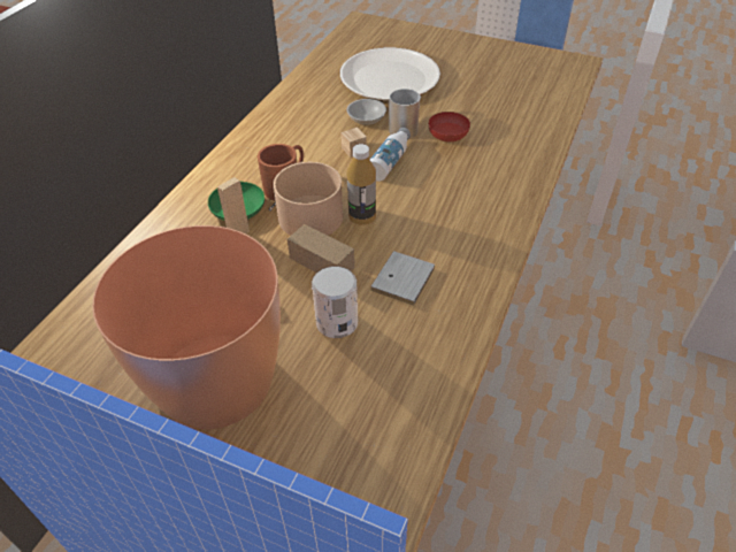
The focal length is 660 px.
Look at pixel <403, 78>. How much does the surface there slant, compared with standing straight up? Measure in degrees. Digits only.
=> 90
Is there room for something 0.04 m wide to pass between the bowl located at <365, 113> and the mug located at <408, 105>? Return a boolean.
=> false
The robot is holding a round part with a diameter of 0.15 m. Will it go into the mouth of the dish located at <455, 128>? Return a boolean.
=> false
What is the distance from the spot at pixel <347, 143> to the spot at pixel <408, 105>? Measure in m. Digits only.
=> 0.16
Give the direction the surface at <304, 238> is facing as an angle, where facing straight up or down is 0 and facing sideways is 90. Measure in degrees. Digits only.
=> 1
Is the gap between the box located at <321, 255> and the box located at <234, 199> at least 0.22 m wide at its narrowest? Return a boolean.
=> false
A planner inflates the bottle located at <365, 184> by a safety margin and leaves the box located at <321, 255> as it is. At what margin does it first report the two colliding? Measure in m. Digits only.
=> 0.10
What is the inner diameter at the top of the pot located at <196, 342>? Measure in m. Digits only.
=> 0.25
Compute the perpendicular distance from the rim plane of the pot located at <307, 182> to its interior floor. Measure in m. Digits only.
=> 0.09
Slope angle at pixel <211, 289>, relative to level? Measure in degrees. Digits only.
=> 80
